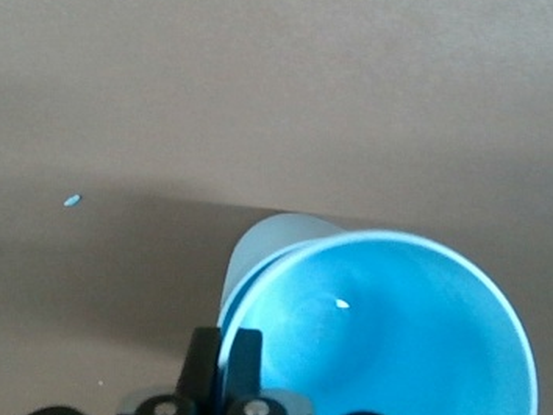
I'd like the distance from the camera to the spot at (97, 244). about 27.0 centimetres
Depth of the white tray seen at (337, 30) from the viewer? I don't see a white tray.
